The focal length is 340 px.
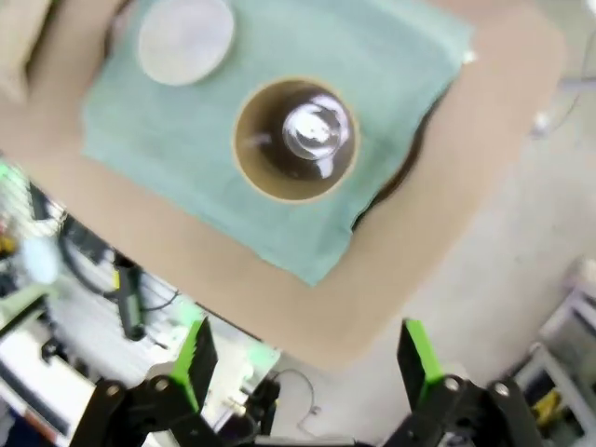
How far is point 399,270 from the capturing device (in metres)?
0.419

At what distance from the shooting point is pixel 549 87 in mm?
318

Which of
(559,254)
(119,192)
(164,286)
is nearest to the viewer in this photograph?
(119,192)

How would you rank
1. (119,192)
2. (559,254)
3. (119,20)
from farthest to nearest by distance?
(559,254), (119,192), (119,20)

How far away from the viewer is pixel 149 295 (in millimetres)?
653

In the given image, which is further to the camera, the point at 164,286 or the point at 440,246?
the point at 164,286

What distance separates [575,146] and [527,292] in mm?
715

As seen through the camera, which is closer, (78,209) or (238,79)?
(238,79)

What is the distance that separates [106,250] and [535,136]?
59.59 inches

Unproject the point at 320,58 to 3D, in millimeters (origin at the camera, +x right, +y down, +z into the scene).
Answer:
(20, -191, 339)

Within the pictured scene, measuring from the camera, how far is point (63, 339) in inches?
28.94

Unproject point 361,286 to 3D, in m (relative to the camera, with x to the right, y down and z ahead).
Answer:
(0.077, 0.072, 0.433)

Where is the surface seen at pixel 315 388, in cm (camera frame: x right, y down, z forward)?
(6.8, 83.4, 165.8)

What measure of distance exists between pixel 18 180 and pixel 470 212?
0.930m

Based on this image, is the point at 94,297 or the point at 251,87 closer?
the point at 251,87

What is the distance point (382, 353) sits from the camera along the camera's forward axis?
5.064ft

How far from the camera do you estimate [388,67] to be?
335 millimetres

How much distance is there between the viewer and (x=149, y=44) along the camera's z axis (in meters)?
0.315

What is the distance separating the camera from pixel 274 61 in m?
0.344

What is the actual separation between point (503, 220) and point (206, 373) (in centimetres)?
143.7

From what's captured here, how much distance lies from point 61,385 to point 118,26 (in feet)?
2.909

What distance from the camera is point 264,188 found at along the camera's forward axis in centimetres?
24.3

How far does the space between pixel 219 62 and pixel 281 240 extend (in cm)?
22.5
